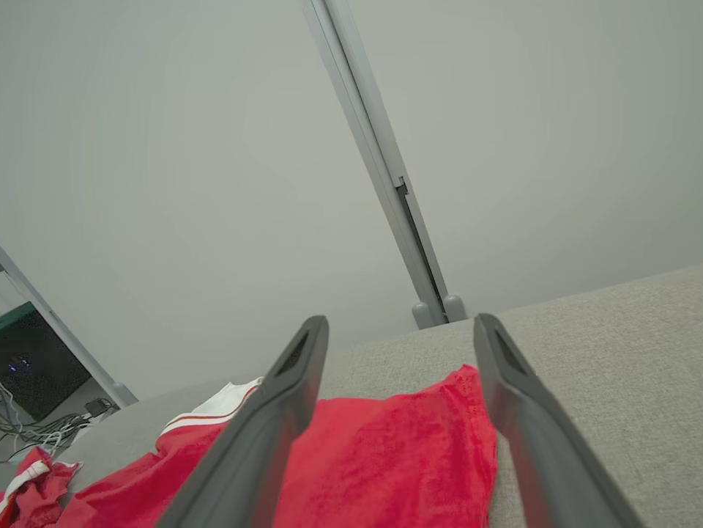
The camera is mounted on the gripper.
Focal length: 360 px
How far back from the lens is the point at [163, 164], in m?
It's roughly 0.803 metres from the lens.
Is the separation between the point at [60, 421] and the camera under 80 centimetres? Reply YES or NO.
NO.
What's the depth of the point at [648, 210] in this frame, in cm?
It's 57.3 centimetres away.
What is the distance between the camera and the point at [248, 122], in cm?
It's about 72.3 centimetres away.
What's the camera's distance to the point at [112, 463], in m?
The depth is 0.460 metres.
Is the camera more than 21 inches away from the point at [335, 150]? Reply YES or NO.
YES.
